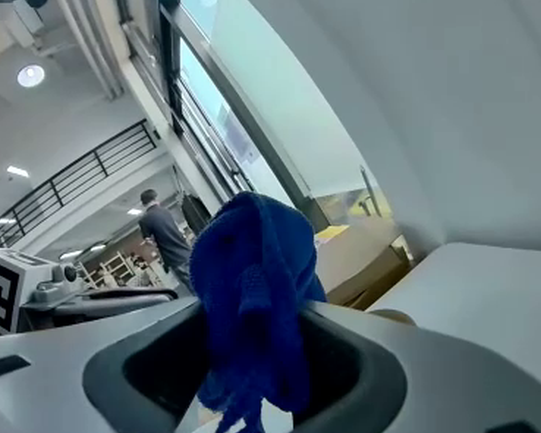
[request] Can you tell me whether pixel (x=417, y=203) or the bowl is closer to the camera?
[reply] Not visible
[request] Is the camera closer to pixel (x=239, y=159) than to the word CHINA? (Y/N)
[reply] Not found
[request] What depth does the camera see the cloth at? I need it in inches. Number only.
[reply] 3.2
